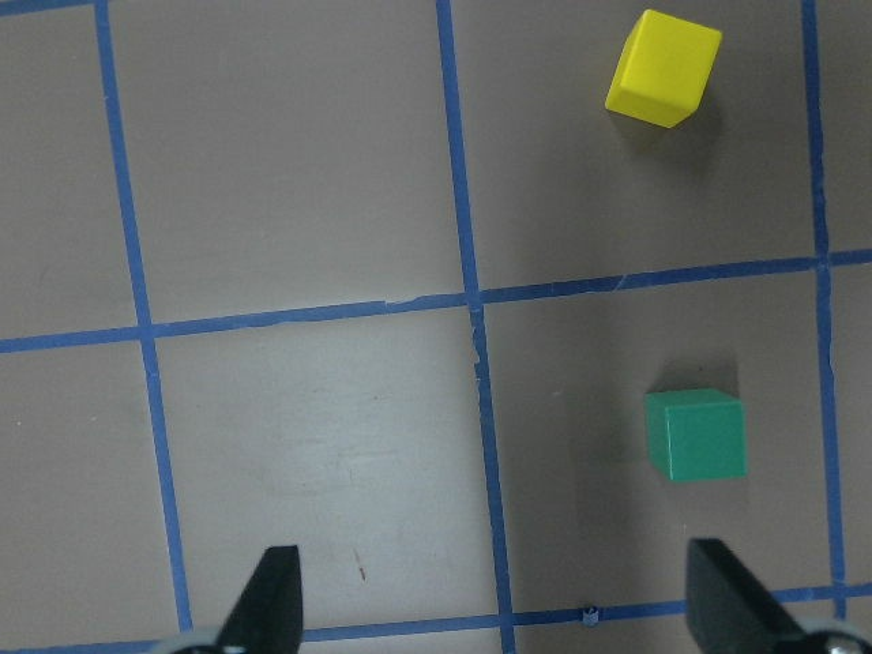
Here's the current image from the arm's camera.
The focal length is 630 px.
What lateral and vertical jog brings the TCP onto the line toward the yellow cube seen at <668, 57>? I need it in cm. Tell me briefly. Answer: Roughly 12 centimetres right and 20 centimetres up.
In this picture, the green cube seen at <695, 425> is left of the gripper or right? Tell me briefly. Answer: Looks like right.
Quick one: depth of the green cube seen at <695, 425>? I need it in cm. Answer in a sentence. Answer: The camera is 40 centimetres from the green cube seen at <695, 425>.
Forward gap along the gripper's axis between gripper tips and the yellow cube seen at <668, 57>? I need it in cm. Tell me briefly. Answer: That'd be 25 centimetres.
